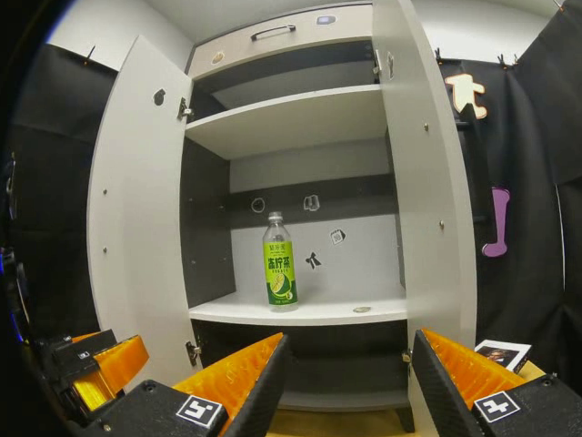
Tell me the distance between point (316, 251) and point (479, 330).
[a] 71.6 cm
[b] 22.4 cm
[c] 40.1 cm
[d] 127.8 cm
[a]
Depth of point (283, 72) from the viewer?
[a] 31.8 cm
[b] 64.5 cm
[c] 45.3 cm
[b]
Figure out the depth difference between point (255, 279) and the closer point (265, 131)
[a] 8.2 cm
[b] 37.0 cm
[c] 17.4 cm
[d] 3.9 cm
[c]
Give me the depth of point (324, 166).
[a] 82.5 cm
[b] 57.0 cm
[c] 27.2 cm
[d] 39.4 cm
[a]
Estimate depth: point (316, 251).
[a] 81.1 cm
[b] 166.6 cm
[a]
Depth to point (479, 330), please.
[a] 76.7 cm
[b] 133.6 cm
[a]
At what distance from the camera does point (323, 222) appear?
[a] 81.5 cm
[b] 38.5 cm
[a]
